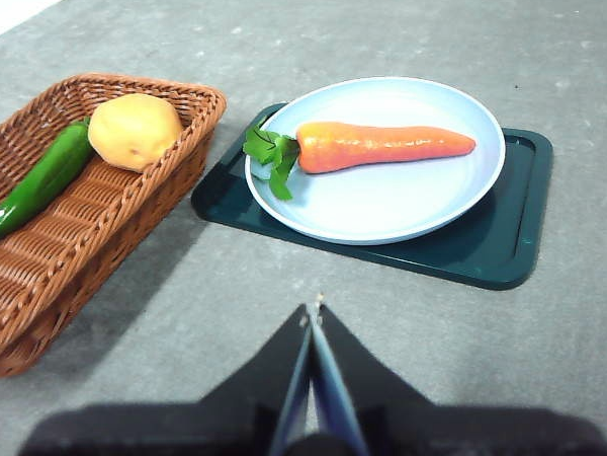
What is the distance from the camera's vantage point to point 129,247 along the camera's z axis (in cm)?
34.2

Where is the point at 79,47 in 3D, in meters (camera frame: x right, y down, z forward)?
(-0.312, -0.252, 0.644)

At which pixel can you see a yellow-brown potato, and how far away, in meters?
[135,130], 0.365 meters

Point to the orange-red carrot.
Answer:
[385, 145]

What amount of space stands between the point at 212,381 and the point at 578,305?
0.22 m

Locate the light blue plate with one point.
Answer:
[385,209]

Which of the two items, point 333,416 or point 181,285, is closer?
point 333,416

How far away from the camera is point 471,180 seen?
331 mm

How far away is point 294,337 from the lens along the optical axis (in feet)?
0.34

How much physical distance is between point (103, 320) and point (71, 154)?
0.541 ft

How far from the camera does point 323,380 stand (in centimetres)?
10.5

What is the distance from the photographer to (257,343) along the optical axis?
11.25 inches

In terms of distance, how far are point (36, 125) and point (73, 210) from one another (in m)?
0.10

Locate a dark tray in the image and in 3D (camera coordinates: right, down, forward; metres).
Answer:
(506, 248), at (0.132, 0.013, 0.295)

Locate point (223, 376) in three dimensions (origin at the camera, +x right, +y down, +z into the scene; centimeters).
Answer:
(-4.8, 8.9, 27.5)

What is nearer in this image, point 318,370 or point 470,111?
point 318,370

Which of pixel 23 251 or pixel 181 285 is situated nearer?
pixel 181 285

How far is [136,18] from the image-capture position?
0.69 metres

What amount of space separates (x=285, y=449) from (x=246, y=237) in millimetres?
267

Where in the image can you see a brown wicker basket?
(41,259)

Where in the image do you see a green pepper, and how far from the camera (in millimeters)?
(35,181), 378 millimeters

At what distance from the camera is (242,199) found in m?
0.37

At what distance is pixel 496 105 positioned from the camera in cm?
40.8
